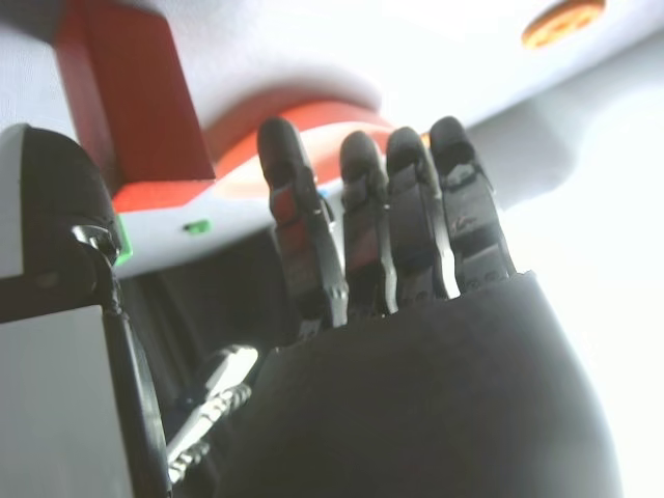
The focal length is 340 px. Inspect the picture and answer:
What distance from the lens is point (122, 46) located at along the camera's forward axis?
98mm

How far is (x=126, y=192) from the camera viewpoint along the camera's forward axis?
9.7 centimetres

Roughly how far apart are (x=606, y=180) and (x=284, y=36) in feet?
1.267

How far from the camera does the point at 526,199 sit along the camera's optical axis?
421 mm

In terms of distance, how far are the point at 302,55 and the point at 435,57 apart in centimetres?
9.0

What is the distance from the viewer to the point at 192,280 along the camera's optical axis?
2.473 feet

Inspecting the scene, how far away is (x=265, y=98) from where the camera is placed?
187mm

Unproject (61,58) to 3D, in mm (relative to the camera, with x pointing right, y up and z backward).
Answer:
(-91, 64, -103)

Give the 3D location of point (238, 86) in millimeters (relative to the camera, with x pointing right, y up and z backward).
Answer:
(-58, 88, -168)

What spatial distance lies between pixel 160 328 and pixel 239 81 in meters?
0.681

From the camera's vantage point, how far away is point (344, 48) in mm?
166

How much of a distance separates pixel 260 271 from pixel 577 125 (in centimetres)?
60.0

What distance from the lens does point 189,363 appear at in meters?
0.720

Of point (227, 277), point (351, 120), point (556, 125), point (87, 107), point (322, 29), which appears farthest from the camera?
point (227, 277)

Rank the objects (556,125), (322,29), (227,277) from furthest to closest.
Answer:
(227,277), (556,125), (322,29)

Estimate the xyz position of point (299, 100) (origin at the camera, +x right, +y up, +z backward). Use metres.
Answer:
(-0.033, 0.098, -0.203)

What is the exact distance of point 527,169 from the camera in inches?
15.81

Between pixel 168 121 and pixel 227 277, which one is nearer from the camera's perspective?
pixel 168 121

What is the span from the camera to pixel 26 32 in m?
0.100

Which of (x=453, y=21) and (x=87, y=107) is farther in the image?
(x=453, y=21)

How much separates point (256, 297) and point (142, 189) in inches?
27.46

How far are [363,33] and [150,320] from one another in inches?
28.49

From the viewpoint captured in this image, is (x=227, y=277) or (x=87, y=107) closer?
(x=87, y=107)
